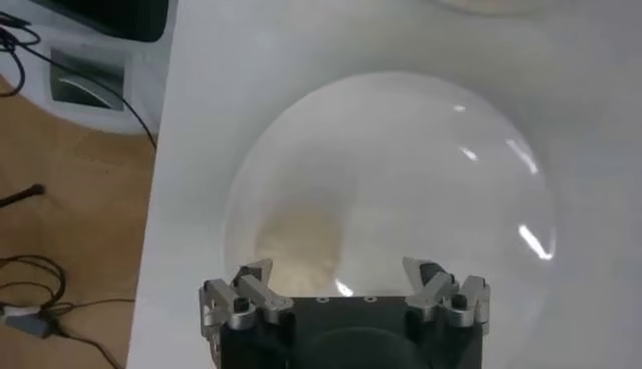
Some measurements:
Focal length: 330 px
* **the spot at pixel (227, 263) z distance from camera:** 30.5 centimeters
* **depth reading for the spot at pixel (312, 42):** 30.7 centimeters
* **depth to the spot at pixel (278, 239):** 31.1 centimeters
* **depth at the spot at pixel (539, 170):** 31.4 centimeters
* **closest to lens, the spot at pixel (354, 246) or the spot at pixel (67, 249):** The spot at pixel (354, 246)
